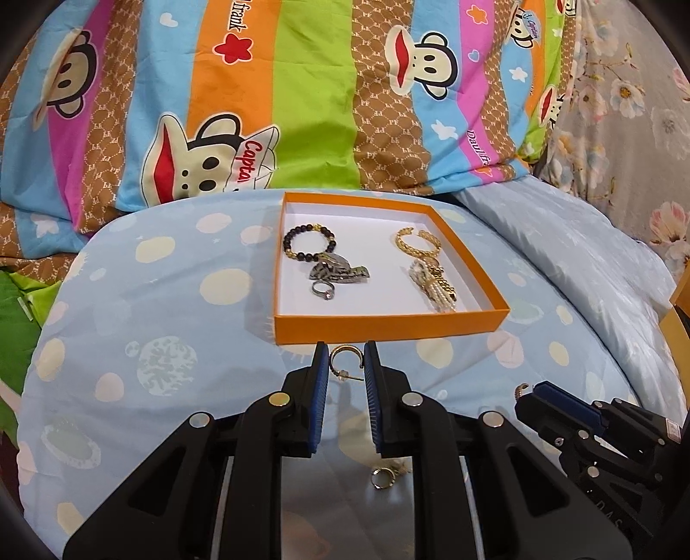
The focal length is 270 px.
Measured in 3D, the distance from pixel column 306, row 276 to the orange box near column 390, row 322 is 0.097 m.
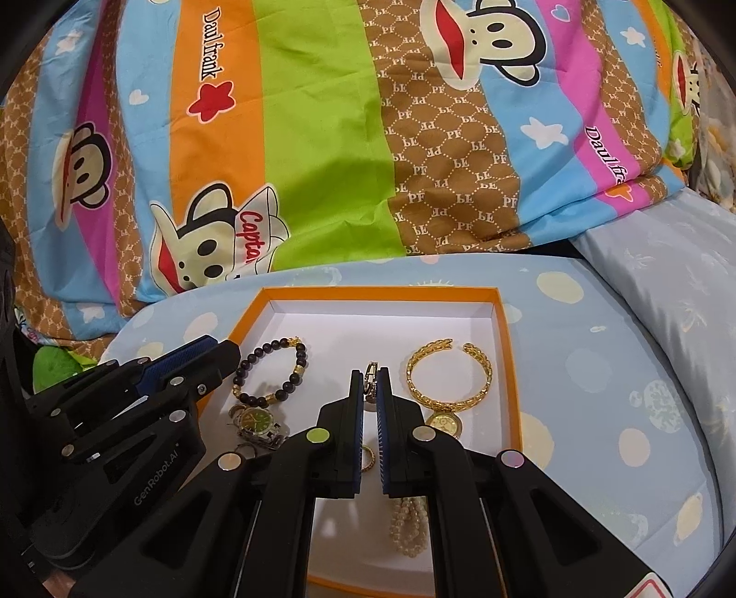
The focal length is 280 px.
Measured in 3D, the distance from the orange box near column 508, row 368 to pixel column 301, row 334 is 0.166 m.
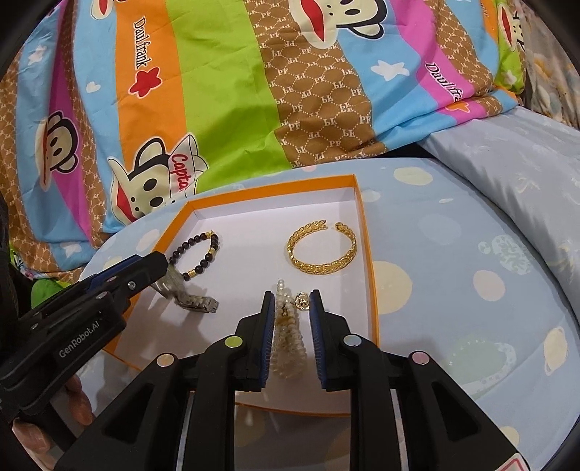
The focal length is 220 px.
Measured in 3D, the distance from pixel column 239, row 347 to the watch near column 192, row 297 is 0.123 m.
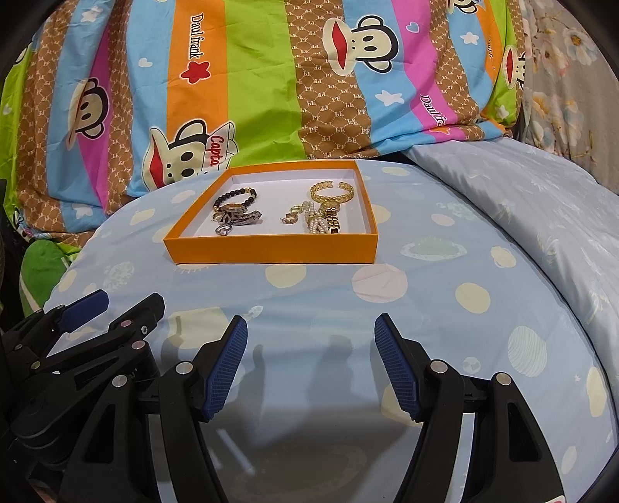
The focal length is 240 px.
Measured in 3D, the distance from the gold watch near column 332, row 219 to the striped monkey-print blanket near column 252, row 77 is 0.391 m.
